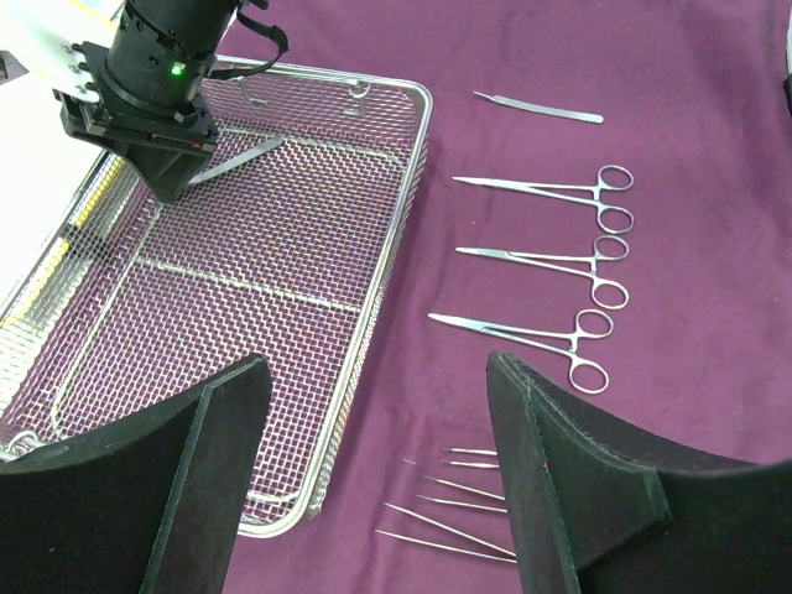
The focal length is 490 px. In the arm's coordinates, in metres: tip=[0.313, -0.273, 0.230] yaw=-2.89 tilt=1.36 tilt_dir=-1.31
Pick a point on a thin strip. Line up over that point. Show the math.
Thin strip: pixel (391, 506)
Where the gripper would land: (411, 469)
Offset right in the image ≈ -0.013 m
Offset up in the image ≈ -0.023 m
Image right, in the arm's axes = (cos(yaw), sin(yaw)) = (cos(-2.89), sin(-2.89)) = (-0.969, -0.249)
Image up, in the arm's axes = (-sin(yaw), cos(yaw)) = (0.249, -0.969)
Move = offset right × image right + offset up × image up = -0.013 × (-0.969, -0.249) + (-0.023) × (0.249, -0.969) = (0.007, 0.026) m
New position = tip + move = (0.313, -0.273) + (0.007, 0.026) = (0.320, -0.247) m
Length of the move = √(0.007² + 0.026²) = 0.027 m
Lined up before moving (within 0.02 m)? 0.027 ≥ 0.02, so no
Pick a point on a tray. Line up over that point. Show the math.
Tray: pixel (144, 296)
Where the gripper would land: (411, 469)
Offset right in the image ≈ -0.218 m
Offset up in the image ≈ 0.140 m
Image right, in the arm's axes = (cos(yaw), sin(yaw)) = (cos(-2.89), sin(-2.89)) = (-0.969, -0.249)
Image up, in the arm's axes = (-sin(yaw), cos(yaw)) = (0.249, -0.969)
Move = offset right × image right + offset up × image up = -0.218 × (-0.969, -0.249) + 0.140 × (0.249, -0.969) = (0.246, -0.081) m
New position = tip + move = (0.313, -0.273) + (0.246, -0.081) = (0.559, -0.354) m
Length of the move = √(0.246² + (-0.081)²) = 0.259 m
Lined up before moving (within 0.02 m)? 0.259 ≥ 0.02, so no
